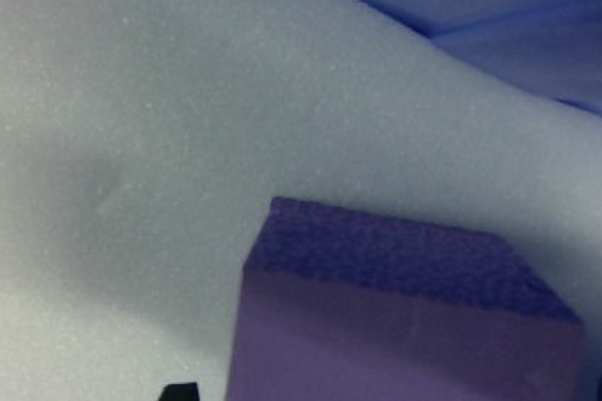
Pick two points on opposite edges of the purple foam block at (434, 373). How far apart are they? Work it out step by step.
Real size ≈ 6.0 cm
Edge pixels: (233, 346), (572, 393)
Apparent size = √((572 − 233)² + (393 − 346)²) = 342 px
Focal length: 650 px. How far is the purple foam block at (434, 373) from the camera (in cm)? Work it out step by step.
Distance from the camera = focal length × real size / apparent size = 650 × 6.0 / 342 = 11.4 cm
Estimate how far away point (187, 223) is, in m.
0.169
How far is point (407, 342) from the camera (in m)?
0.113
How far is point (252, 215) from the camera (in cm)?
16.9
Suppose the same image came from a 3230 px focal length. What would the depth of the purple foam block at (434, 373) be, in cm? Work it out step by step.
Distance from the camera = focal length × real size / apparent size = 3230 × 6.0 / 342 = 56.7 cm
